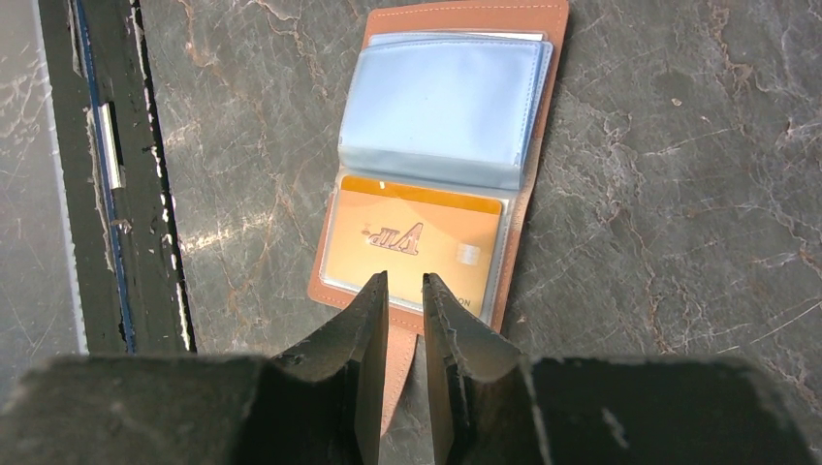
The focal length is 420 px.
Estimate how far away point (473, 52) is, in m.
0.185
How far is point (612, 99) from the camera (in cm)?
17.4
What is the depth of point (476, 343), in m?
0.084
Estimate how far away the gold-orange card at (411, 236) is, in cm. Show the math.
Real size ≈ 5.6 cm
Edges: (399, 303), (421, 188)
Apparent size = √((421 - 399)² + (303 - 188)²) = 117 px
Distance from the camera = focal length × real size / apparent size = 420 × 5.6 / 117 = 20.1 cm
